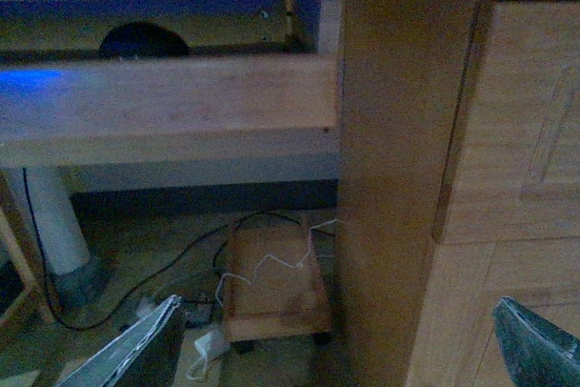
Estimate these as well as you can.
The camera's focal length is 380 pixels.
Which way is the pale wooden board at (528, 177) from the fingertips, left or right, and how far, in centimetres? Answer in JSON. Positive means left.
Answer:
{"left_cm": -17.7}
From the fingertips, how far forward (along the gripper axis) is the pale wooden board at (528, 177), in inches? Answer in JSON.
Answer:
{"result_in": 8.5}
